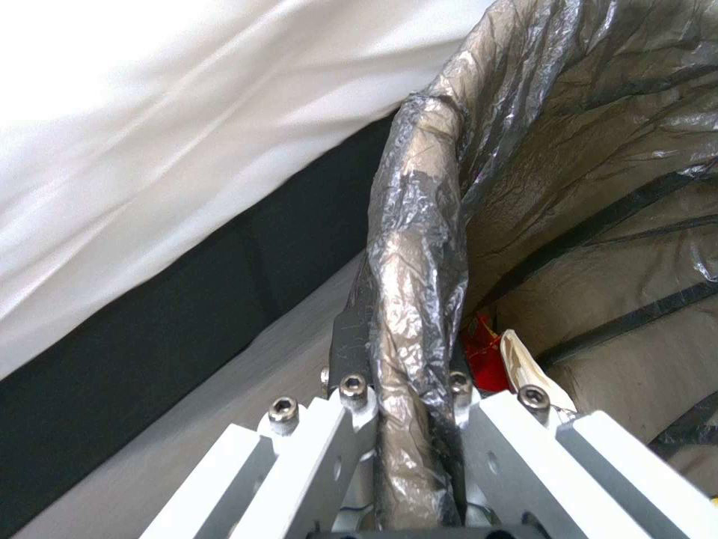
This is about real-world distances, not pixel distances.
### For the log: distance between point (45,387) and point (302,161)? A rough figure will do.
267 mm

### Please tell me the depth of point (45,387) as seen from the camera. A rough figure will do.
316 mm

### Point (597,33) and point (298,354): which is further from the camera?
point (298,354)

